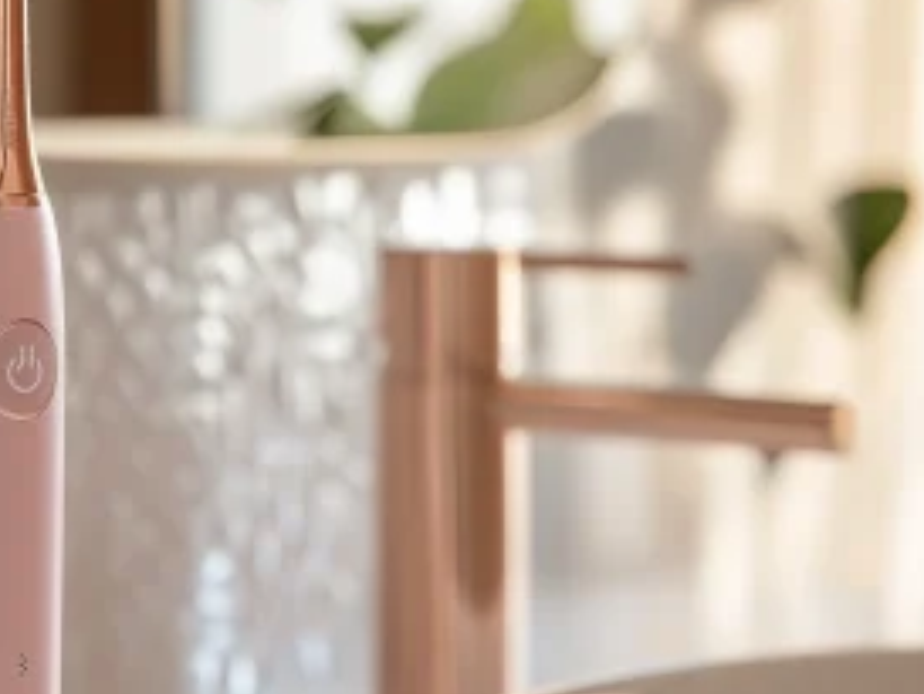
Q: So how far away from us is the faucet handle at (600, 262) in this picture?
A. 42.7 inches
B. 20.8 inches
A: A
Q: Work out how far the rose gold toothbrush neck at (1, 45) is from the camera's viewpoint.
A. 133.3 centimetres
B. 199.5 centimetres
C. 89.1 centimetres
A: C
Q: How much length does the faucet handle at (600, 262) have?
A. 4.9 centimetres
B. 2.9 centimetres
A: A
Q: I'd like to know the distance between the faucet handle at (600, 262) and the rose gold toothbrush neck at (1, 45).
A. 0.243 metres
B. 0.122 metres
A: A
